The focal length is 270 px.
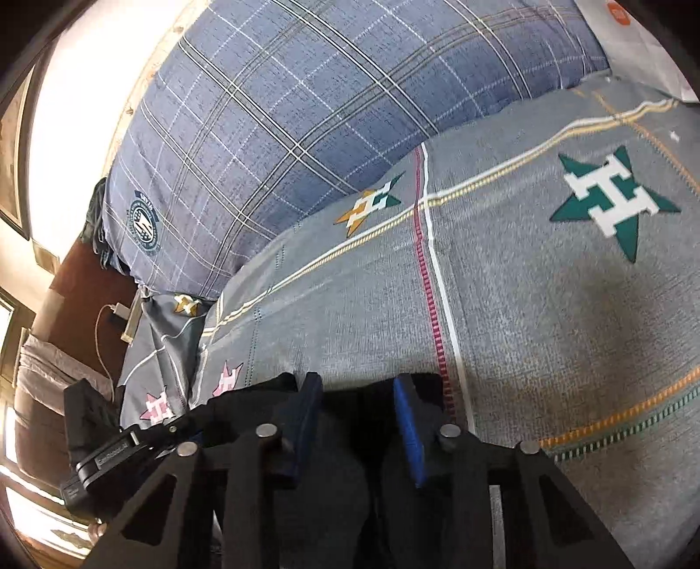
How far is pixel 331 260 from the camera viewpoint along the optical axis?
290 mm

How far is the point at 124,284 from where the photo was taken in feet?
2.064

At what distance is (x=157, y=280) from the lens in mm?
574

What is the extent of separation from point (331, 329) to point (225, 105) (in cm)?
37.6

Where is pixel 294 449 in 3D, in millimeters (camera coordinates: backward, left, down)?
(-75, 19, 45)

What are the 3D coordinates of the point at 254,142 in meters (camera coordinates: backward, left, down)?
(-0.330, 0.150, -0.247)

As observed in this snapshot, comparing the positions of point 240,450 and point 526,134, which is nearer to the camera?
point 240,450

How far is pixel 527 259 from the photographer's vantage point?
14.1 cm

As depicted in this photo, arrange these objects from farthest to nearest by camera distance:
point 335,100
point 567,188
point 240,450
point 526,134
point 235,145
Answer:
1. point 235,145
2. point 335,100
3. point 526,134
4. point 567,188
5. point 240,450

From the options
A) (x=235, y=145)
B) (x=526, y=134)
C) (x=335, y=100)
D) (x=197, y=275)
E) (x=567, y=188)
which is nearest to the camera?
(x=567, y=188)

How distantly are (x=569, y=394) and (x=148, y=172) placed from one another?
2.229 feet

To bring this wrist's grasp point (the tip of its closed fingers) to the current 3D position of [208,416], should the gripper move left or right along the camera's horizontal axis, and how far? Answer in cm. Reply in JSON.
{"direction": "left", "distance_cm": 11.2}

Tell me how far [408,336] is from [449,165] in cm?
18.4

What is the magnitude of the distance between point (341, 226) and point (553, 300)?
257mm

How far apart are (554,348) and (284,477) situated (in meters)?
0.138

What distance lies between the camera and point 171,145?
0.339 m

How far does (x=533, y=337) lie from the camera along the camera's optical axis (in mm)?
124

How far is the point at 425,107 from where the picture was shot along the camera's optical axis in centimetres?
26.8

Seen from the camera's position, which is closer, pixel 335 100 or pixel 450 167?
pixel 450 167

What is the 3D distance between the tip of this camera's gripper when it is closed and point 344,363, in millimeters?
79

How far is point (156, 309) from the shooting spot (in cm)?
56.5

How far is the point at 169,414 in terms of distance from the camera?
430mm

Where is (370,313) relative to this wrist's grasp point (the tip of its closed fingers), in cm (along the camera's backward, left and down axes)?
(-8.4, -1.2, -3.1)

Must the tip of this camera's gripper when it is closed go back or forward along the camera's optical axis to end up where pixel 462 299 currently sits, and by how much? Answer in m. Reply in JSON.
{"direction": "forward", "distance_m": 0.033}

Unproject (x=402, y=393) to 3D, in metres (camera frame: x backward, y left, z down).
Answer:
(-0.106, -0.020, 0.035)

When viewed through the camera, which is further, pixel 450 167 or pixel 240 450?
pixel 450 167

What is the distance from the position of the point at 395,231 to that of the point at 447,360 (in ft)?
0.430
